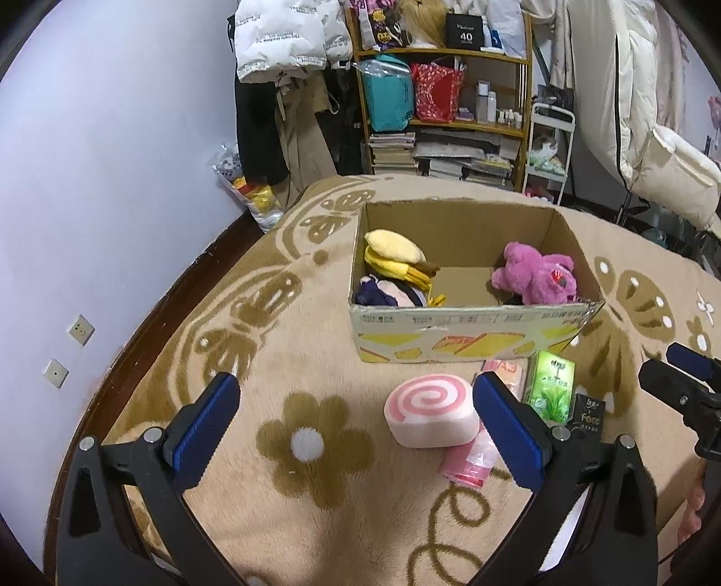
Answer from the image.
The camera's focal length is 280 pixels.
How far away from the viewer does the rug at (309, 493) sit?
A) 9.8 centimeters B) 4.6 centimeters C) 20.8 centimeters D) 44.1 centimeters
C) 20.8 centimeters
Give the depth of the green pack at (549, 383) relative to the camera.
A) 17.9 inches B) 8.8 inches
B) 8.8 inches
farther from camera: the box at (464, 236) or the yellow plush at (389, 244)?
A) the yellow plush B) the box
B) the box
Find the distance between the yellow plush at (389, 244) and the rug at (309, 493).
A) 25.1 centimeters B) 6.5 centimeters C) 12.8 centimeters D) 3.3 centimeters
A) 25.1 centimeters
